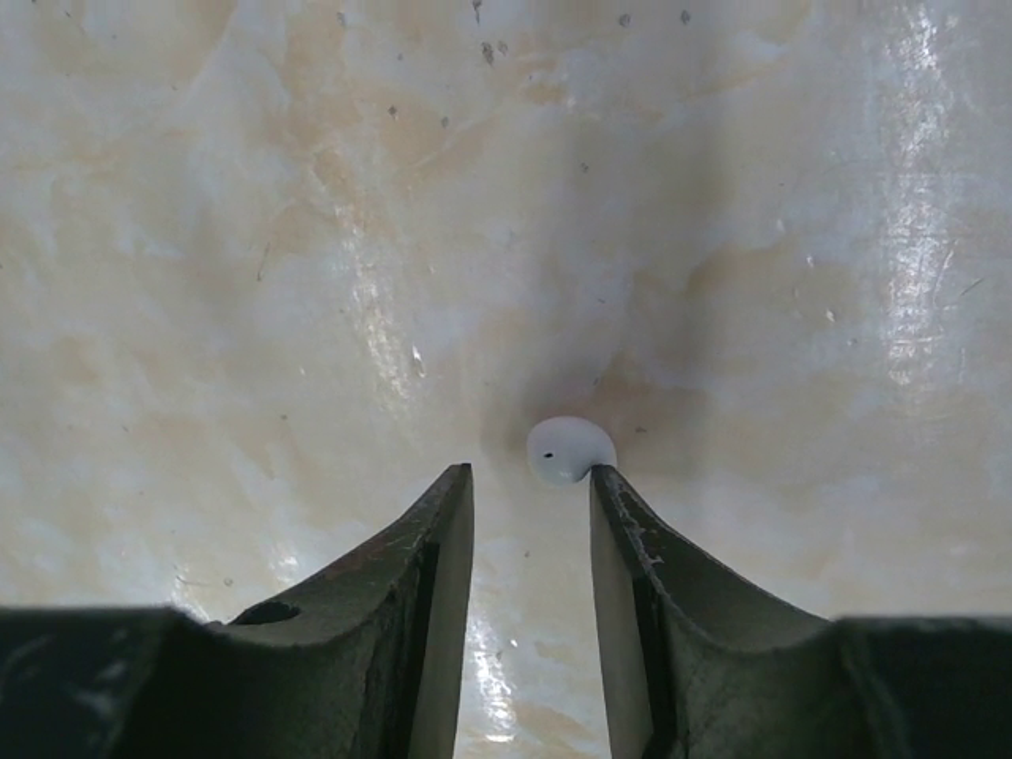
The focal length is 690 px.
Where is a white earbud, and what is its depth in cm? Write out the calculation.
Location: (571, 446)
Edges: (529, 464), (605, 431)
Span in the image = √((605 - 529)² + (464 - 431)²) = 83 px
Real span ≈ 2.0 cm
Distance from the camera = focal length · real span / span in the image = 690 · 2.0 / 83 = 16.6 cm
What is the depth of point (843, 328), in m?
0.13
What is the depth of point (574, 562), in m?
0.17
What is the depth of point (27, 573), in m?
0.23
